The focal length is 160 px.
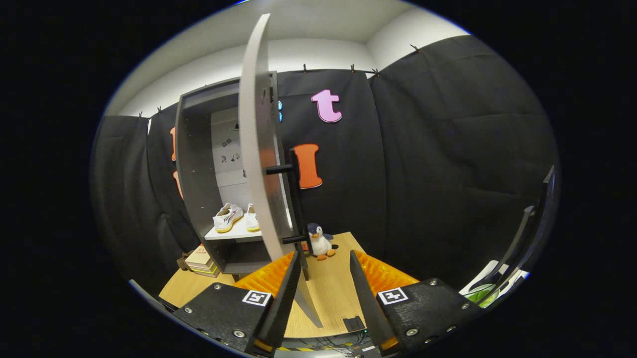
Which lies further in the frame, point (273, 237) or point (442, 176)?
point (442, 176)

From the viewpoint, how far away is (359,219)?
107.7 cm

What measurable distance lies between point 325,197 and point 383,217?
458mm

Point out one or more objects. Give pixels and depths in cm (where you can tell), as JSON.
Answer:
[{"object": "black bar handle", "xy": [297, 199]}, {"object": "grey shoe cabinet", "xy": [195, 169], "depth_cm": 48.4}, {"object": "shelf", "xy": [234, 233], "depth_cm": 48.7}, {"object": "small penguin plush", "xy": [320, 241], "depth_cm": 77.0}, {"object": "table", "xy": [331, 293], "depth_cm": 49.5}]

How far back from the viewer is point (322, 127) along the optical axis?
37.71 inches

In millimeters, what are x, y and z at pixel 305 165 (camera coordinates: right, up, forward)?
(-106, 138, 985)

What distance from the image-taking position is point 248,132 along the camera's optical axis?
121 millimetres

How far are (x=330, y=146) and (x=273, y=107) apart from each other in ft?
1.94

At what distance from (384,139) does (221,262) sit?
1215 mm

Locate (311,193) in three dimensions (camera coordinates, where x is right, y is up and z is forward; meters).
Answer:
(-0.075, -0.055, 1.021)

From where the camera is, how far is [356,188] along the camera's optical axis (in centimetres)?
104.3

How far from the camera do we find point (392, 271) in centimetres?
9.4

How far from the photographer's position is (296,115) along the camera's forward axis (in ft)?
3.02

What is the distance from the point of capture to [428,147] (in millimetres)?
741

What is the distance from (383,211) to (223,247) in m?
1.01

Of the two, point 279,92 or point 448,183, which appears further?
point 279,92

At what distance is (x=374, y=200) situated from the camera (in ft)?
3.50
